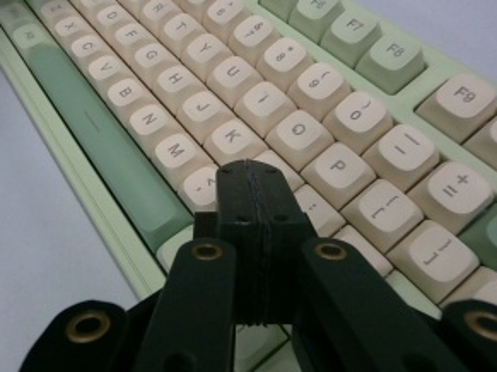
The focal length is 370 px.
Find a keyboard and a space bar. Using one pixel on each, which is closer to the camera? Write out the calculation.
Keyboard: at (185, 67), depth ≈ 15.8 cm
Space bar: at (159, 215), depth ≈ 12.6 cm
Compare the depths: 12.6 < 15.8
Answer: space bar
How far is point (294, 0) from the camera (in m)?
0.158
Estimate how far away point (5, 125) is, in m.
0.194
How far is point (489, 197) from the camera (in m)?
0.106
